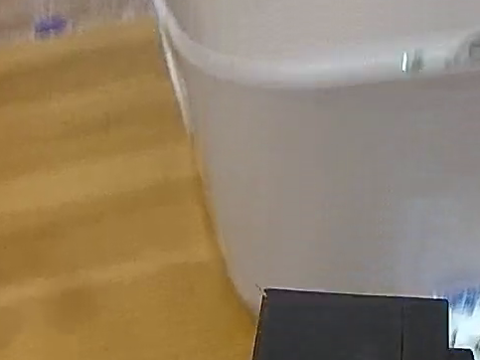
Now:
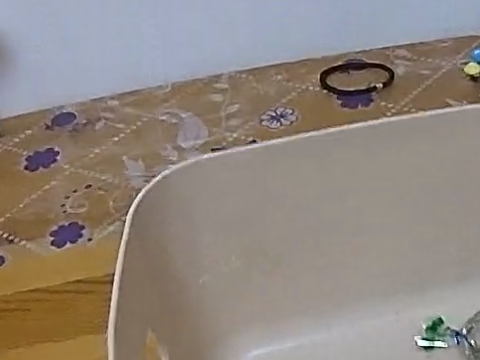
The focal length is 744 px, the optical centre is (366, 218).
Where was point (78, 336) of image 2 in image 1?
[67, 94]
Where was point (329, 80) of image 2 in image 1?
out of view
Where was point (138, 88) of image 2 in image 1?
out of view
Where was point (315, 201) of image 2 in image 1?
out of view
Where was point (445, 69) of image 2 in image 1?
out of view
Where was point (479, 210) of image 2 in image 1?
out of view
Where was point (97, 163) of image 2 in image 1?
out of view
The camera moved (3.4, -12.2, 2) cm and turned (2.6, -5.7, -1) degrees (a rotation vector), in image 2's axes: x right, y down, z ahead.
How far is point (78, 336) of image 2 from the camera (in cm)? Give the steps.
Same point in image 1: (67, 94)
Lens distortion: too large to triangulate
Depth by eye: about 39.6 cm
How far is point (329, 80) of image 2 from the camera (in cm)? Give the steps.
Same point in image 1: out of view, so can't triangulate
Depth by eye: about 60.9 cm
